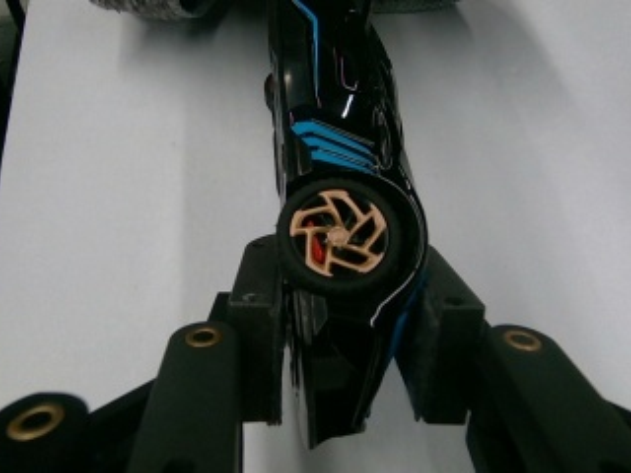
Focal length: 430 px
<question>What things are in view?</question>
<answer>A black toy car with blue stripes, black gripper jaws, a white surface and some mottled grey fuzzy material at the top.</answer>
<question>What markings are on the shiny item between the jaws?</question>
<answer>It has bright blue stripes on its black surface.</answer>
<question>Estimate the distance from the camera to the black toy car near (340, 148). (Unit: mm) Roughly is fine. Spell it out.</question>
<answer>Seventy-five millimetres</answer>
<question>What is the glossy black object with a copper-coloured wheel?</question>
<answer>A toy car.</answer>
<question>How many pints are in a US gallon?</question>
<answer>There are 8 US pints in a US gallon.</answer>
